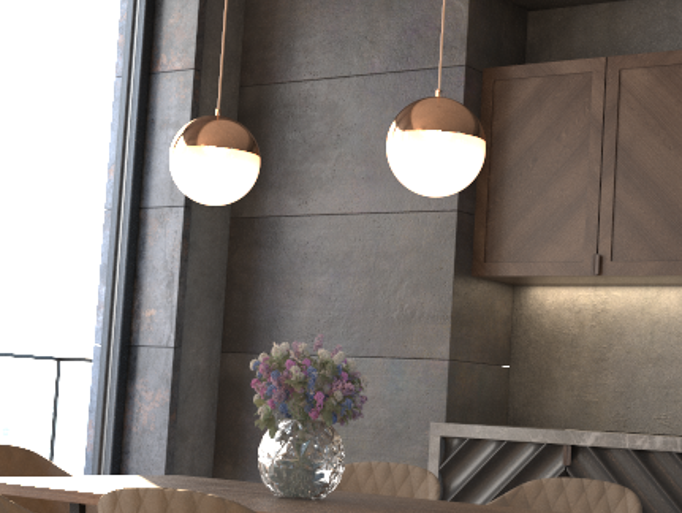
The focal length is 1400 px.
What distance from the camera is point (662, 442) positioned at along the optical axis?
4842 millimetres

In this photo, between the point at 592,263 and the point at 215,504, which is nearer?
the point at 215,504

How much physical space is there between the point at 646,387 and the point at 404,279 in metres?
1.07

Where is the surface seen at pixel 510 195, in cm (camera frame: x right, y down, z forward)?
(69, -25, 563)

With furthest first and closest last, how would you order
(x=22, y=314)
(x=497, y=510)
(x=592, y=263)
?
(x=22, y=314)
(x=592, y=263)
(x=497, y=510)

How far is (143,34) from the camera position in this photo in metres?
6.22

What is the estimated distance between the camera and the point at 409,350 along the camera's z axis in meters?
5.66

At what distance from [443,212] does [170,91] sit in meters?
1.38

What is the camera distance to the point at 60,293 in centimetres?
587

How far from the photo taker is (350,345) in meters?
5.84

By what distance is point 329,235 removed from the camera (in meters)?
5.97

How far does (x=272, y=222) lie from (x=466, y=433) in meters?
1.41

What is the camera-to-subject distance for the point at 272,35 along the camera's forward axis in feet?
20.7

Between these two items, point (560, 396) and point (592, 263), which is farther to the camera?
point (560, 396)

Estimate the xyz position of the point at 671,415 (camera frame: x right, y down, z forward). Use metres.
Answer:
(1.31, 0.63, 5.46)

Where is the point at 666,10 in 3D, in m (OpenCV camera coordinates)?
(1.34, -1.01, 5.69)

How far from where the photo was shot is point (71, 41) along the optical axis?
595 cm

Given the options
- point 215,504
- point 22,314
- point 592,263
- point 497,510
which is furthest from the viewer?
point 22,314

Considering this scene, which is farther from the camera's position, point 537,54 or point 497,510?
point 537,54

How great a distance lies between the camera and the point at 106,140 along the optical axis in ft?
20.0

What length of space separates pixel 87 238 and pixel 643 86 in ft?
7.85

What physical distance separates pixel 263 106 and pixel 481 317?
4.61 feet

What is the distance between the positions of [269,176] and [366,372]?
1027mm
